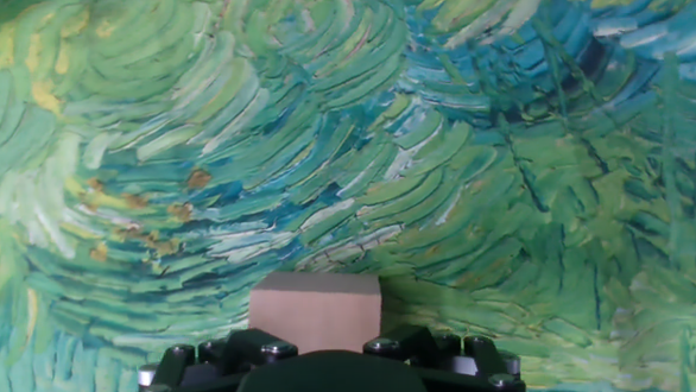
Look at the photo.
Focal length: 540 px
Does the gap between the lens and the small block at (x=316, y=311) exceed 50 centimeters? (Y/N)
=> N.
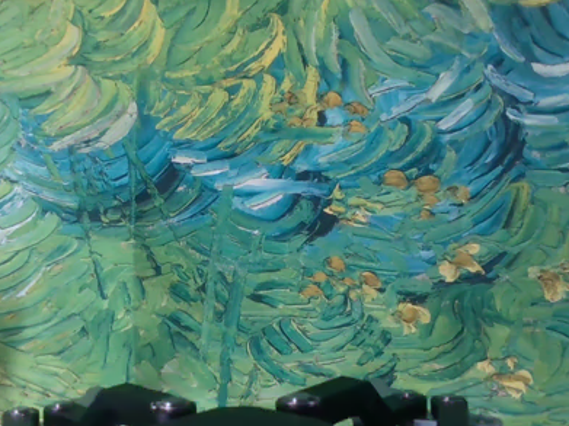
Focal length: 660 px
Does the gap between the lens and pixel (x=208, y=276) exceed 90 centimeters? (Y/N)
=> N.
